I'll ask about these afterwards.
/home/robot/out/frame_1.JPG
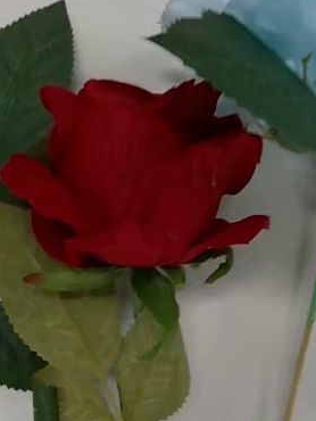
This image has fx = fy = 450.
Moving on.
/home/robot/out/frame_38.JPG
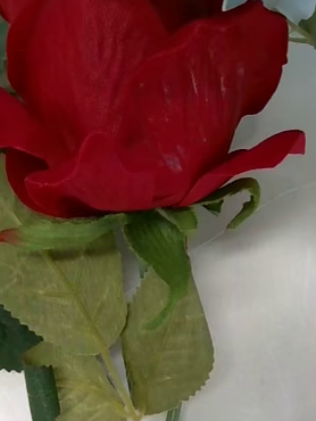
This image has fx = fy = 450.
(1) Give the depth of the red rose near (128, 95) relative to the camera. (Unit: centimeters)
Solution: 9.9 cm.
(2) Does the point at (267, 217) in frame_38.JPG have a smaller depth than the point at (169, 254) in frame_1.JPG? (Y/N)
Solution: N.
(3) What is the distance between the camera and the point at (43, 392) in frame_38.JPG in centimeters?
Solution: 13.5 cm.
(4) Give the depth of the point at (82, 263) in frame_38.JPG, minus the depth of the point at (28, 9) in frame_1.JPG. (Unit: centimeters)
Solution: -4.4 cm.
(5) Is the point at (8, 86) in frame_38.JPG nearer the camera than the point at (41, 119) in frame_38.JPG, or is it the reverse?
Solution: The point at (41, 119) in frame_38.JPG.
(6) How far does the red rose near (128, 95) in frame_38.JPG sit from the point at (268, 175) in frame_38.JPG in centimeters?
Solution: 8.5 cm.
